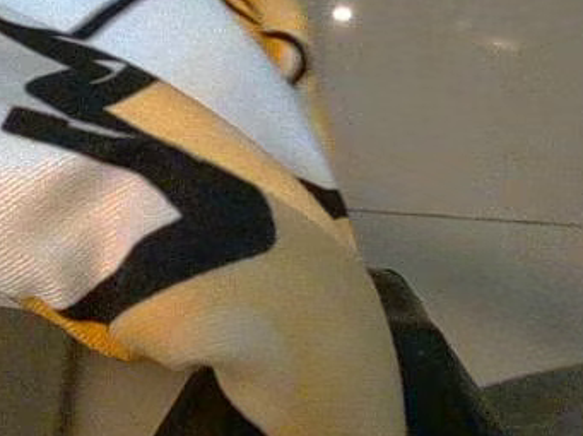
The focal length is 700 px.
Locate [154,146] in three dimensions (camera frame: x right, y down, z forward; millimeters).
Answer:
(-14, -7, 69)

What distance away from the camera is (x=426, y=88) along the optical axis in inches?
33.75

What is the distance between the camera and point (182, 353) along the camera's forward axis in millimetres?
62

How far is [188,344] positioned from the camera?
0.061m

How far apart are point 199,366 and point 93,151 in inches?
0.94

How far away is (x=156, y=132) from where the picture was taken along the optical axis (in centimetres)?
7.8

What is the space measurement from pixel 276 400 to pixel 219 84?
6.4 cm

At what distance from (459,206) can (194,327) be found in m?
0.782

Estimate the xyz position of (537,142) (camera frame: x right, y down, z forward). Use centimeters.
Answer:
(30.0, -9.1, 86.5)

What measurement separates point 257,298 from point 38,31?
7.6 centimetres

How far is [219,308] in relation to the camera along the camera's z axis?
61 millimetres

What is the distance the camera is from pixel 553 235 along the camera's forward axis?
2.724 ft

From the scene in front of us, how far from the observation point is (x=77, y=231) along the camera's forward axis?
0.214 ft

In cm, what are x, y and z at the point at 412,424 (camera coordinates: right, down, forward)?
(1.1, 1.8, 6.2)

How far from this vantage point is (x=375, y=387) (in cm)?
6.1

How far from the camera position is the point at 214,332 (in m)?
0.060

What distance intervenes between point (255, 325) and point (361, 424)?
12mm
